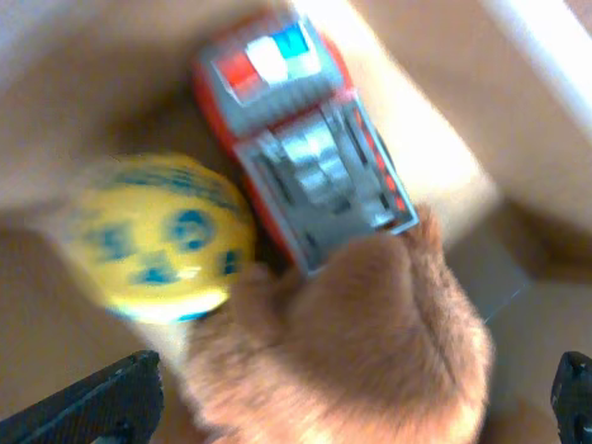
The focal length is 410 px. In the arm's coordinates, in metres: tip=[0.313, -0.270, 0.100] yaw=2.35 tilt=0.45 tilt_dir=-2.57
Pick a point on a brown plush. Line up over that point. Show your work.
Brown plush: pixel (339, 367)
Where the gripper would land: (338, 337)
Offset right in the picture ~ 0.000 m
Offset up in the picture ~ -0.008 m
Picture right, in the arm's axes = (cos(yaw), sin(yaw)) = (cos(2.35), sin(2.35)) = (-0.703, 0.711)
Picture up, in the arm's axes = (-sin(yaw), cos(yaw)) = (-0.711, -0.703)
Move = offset right * picture right + offset up * picture up = 0.000 * (-0.703, 0.711) + (-0.008) * (-0.711, -0.703) = (0.006, 0.006) m
Goal = tip + move = (0.313, -0.270) + (0.006, 0.006) = (0.319, -0.264) m
Length of the move = sqrt(0.006**2 + 0.006**2) = 0.008 m
Lined up before the move (within 0.02 m)? 0.008 < 0.02, so yes
